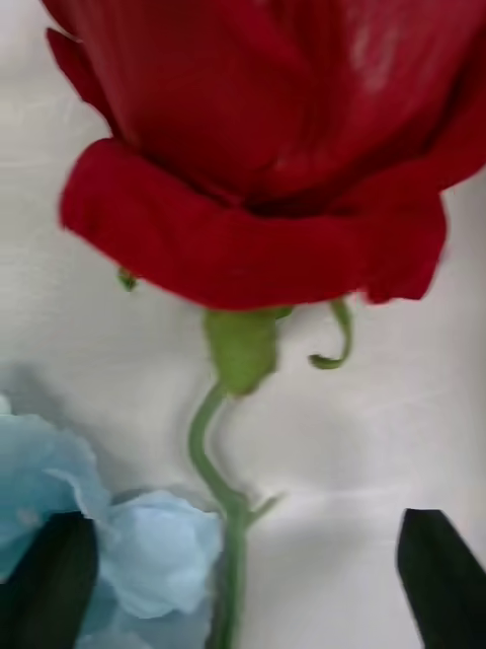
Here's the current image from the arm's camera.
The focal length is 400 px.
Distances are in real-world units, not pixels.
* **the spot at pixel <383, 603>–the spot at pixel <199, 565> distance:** 6.2 centimetres
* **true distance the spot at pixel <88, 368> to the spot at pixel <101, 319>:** 1.4 centimetres
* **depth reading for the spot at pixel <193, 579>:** 11.3 centimetres
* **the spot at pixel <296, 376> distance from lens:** 10.8 centimetres
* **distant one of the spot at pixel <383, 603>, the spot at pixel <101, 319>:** the spot at pixel <383, 603>
